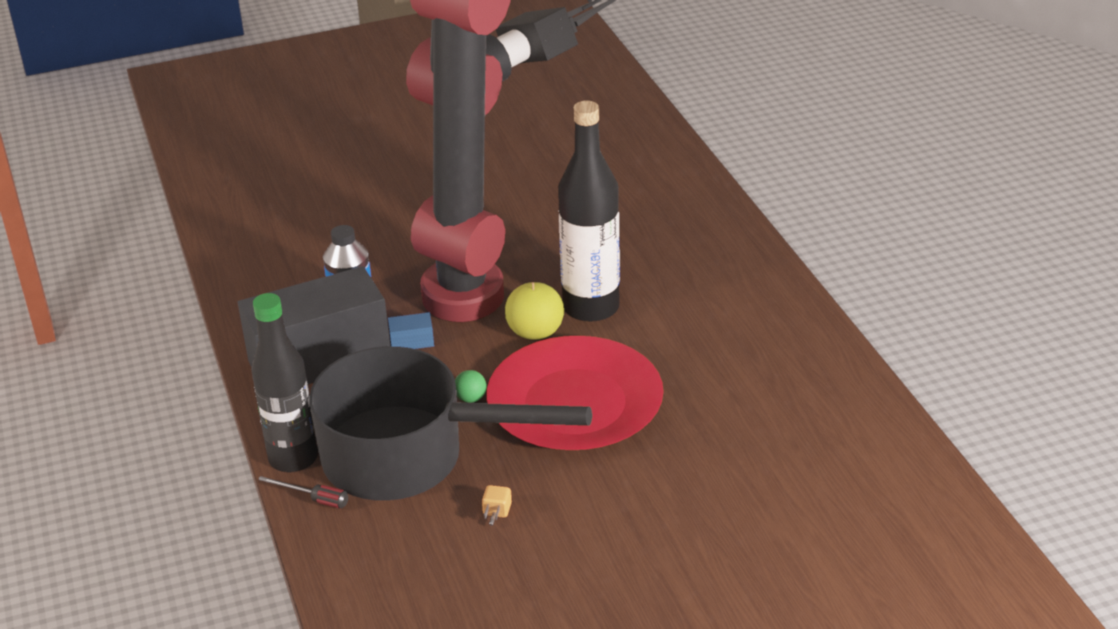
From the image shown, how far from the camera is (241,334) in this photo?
219.2 centimetres

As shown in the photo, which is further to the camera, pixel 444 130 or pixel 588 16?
pixel 588 16

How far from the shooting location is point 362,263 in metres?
2.169

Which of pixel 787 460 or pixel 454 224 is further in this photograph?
pixel 454 224

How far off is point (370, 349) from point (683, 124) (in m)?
0.783

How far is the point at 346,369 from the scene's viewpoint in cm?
200.4

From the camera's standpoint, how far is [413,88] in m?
2.133

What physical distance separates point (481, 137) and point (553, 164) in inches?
16.59

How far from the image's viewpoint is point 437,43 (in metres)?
2.013

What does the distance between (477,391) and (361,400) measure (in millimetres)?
141

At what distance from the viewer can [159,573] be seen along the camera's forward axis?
295.6 centimetres

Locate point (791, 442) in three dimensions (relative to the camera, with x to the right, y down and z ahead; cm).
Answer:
(27.7, 15.3, 199.2)

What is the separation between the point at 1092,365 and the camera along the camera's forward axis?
3.331 meters

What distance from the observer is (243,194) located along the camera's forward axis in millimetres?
2457

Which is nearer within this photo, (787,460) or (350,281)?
(787,460)

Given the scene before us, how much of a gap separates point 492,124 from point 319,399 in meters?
0.758

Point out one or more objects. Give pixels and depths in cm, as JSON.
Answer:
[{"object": "plug", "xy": [496, 502], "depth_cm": 189.2}, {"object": "ball", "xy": [469, 386], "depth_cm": 204.2}]

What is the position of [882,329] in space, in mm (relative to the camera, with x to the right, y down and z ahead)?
(666, 30, 3443)
